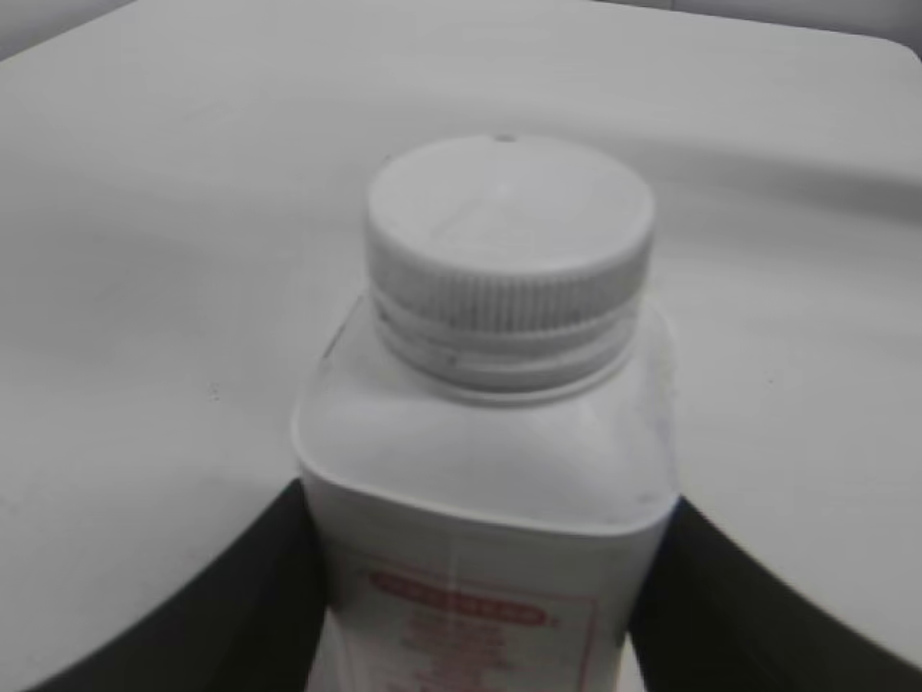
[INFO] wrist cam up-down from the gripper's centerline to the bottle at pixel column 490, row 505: up: 0.021 m
